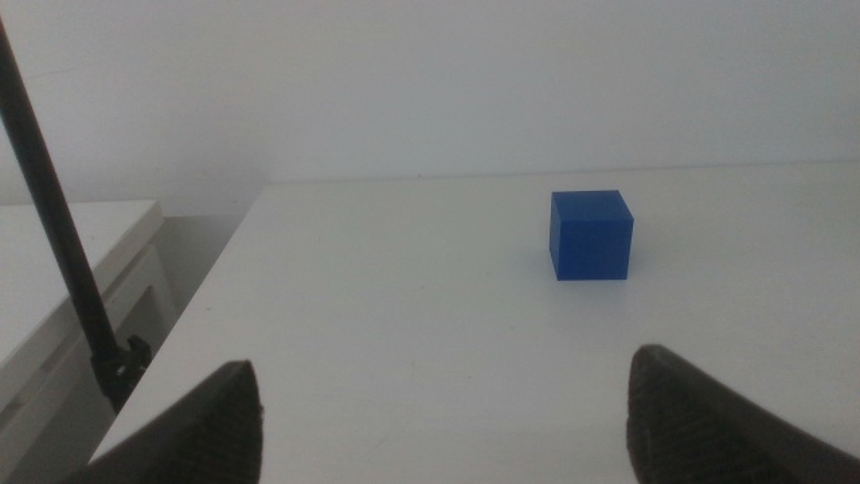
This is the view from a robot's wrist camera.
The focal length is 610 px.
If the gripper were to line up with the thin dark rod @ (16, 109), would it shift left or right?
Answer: left
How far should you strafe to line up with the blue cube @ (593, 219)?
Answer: right 11.4 centimeters
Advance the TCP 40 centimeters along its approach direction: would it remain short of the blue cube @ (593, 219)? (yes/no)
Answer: no
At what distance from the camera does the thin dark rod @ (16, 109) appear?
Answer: roughly 38.8 centimeters
